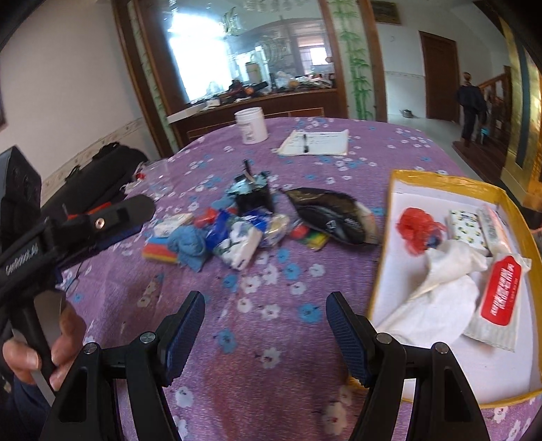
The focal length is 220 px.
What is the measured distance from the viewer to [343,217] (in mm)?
229

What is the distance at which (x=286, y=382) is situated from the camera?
13.8 cm

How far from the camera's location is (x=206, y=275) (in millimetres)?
253

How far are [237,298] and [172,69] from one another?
1840 millimetres

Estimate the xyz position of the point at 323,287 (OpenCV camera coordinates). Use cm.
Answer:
(5.4, 6.8, 21.0)

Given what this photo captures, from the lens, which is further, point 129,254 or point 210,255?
point 129,254

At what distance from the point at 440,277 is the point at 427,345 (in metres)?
0.06

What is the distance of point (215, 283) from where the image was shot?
0.24 metres

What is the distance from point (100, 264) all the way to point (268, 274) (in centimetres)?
34.2

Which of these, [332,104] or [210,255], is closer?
[210,255]

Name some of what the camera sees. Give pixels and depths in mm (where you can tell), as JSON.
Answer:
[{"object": "tray", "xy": [443, 179], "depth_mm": 259}, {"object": "red-labelled wipes pack", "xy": [500, 293]}, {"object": "notepad", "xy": [315, 142], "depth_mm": 553}, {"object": "red bag", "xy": [416, 226], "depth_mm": 212}, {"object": "white cloth", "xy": [443, 293], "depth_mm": 138}, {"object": "white jar", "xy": [250, 125], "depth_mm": 605}]

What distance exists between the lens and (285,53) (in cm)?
110.2

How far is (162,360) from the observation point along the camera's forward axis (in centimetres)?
5.9

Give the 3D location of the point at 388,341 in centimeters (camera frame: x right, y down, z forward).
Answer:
(4.7, 4.6, 6.6)

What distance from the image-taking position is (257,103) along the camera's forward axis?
1.18 metres

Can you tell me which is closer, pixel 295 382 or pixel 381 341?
pixel 381 341

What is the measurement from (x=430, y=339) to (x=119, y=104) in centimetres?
214.7

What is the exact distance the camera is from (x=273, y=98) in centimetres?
114.3
